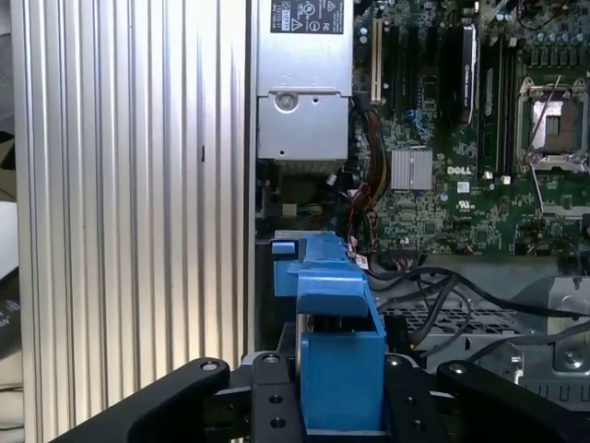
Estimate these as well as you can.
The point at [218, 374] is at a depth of 10.8 cm.
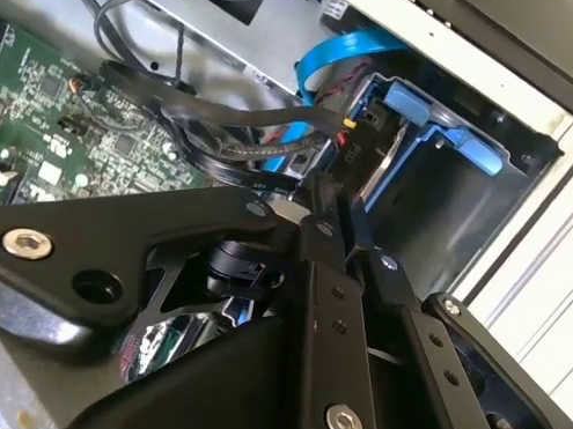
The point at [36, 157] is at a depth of 32.0 cm.
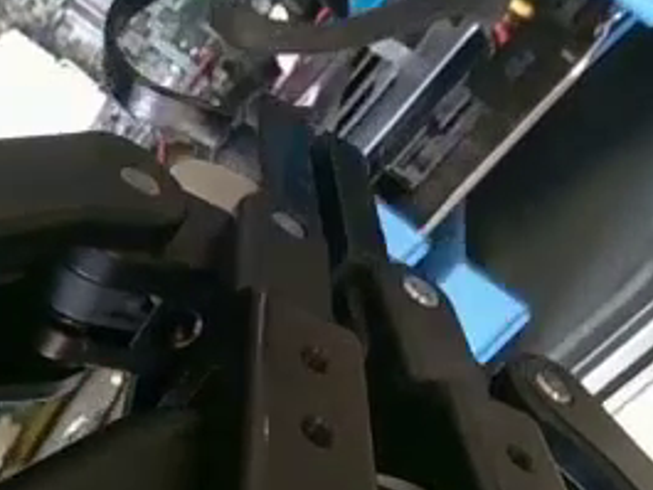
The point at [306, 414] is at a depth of 8.6 cm.
